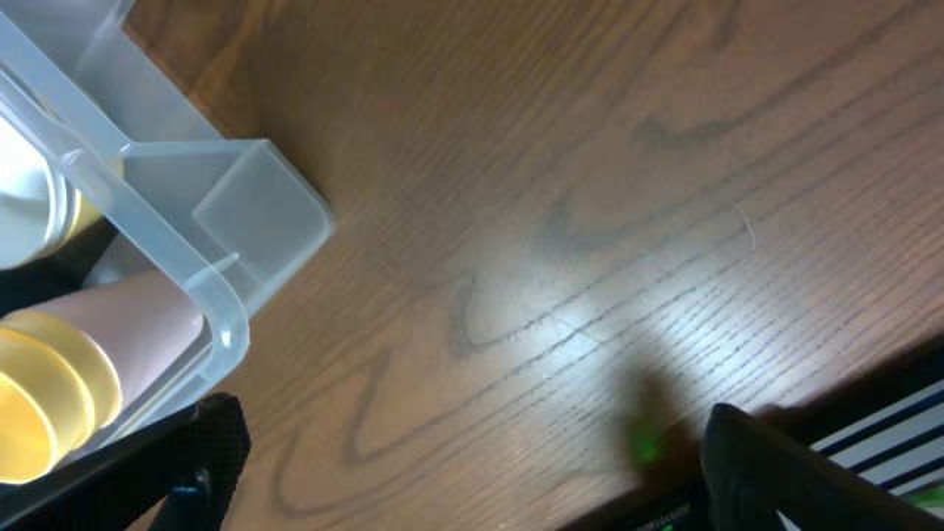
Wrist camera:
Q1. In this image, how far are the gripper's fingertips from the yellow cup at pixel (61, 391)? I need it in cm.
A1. roughly 22.1 cm

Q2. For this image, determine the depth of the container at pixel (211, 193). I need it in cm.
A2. roughly 30.0 cm

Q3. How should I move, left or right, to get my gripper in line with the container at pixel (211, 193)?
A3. left

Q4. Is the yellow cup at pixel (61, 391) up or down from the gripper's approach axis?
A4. down

